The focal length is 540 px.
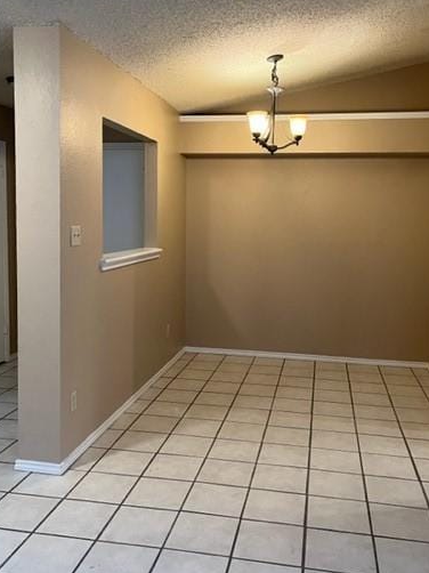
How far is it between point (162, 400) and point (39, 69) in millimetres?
2454

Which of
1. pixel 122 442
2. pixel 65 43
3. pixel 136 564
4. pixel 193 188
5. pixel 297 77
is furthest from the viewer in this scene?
pixel 193 188

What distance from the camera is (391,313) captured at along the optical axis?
506cm

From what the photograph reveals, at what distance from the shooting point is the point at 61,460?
294 cm

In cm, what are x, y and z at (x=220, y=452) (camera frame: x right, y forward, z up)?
(4, 320, -98)

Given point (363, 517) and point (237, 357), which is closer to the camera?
point (363, 517)

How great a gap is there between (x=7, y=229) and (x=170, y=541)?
344 centimetres

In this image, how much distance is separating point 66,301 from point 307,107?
10.1 feet

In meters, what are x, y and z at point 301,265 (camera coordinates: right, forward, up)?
(0.85, 5.18, 0.21)

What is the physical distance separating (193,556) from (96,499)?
65cm

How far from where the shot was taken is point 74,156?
2.90 meters

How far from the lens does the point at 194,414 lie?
12.4 ft

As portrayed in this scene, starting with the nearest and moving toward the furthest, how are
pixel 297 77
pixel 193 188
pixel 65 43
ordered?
pixel 65 43
pixel 297 77
pixel 193 188

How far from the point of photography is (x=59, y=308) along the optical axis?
9.30 ft

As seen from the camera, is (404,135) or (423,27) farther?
(404,135)

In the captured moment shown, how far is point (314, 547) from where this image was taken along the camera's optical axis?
230cm

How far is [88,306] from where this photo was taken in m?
3.18

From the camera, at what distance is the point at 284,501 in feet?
8.74

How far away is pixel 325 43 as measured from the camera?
3657 mm

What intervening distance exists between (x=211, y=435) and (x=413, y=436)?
1.30 m

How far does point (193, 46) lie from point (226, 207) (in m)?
2.10

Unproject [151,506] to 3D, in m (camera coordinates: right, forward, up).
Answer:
(-0.30, 2.60, -1.05)
